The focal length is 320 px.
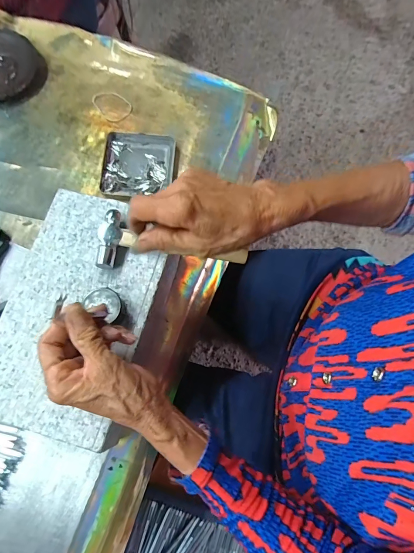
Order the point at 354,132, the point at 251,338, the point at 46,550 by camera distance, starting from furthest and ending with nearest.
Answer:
the point at 354,132, the point at 251,338, the point at 46,550

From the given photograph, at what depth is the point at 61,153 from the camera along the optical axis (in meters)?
0.480

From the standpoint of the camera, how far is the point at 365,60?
50.31 inches

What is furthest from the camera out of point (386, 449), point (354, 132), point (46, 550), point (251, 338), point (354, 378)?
point (354, 132)

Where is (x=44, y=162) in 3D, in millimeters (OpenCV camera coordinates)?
(-232, -158, 475)

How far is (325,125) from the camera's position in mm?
1186

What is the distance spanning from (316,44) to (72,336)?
58.29 inches

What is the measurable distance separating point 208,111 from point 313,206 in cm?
30.2

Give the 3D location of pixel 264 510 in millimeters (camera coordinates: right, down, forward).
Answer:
(45, 187, 236)

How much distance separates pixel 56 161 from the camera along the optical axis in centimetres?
47.4

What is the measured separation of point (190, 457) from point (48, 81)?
578mm

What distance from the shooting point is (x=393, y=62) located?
1.274 m

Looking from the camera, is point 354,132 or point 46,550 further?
point 354,132

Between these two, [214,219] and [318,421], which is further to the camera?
[318,421]

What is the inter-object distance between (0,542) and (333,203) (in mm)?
477

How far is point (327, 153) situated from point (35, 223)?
1.014 m

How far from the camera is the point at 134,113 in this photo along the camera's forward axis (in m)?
0.507

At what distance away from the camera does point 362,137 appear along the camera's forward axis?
117.0cm

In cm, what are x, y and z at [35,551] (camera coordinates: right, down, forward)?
(-18.0, 29.0, 30.3)

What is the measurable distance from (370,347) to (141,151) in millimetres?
393

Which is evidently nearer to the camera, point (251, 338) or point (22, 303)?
point (22, 303)

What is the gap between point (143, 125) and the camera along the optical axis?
500 mm

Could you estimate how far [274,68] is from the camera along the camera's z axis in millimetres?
1279
